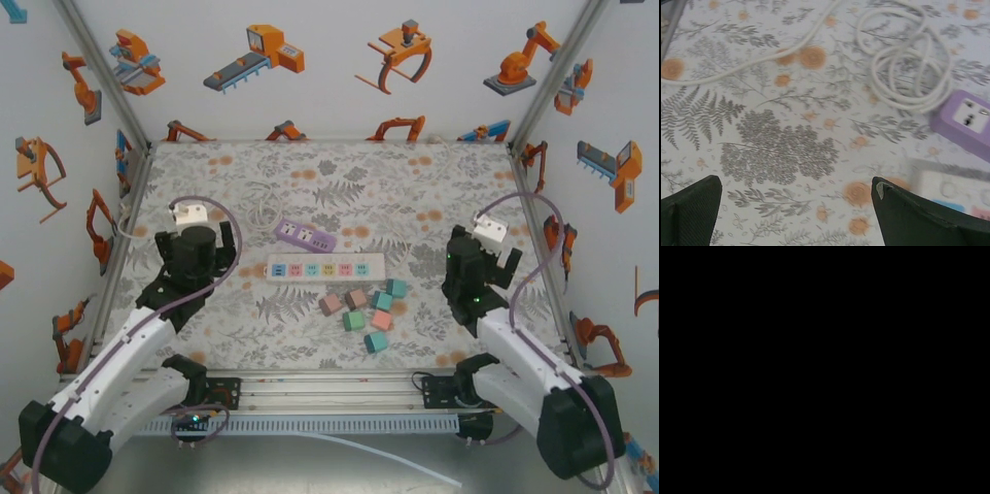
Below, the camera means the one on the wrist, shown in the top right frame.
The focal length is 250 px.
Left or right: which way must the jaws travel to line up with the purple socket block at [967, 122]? Right
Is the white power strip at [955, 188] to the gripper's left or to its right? Right
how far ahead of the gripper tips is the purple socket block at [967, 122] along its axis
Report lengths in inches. 5.1 in
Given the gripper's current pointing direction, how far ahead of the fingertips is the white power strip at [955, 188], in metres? 0.060 m
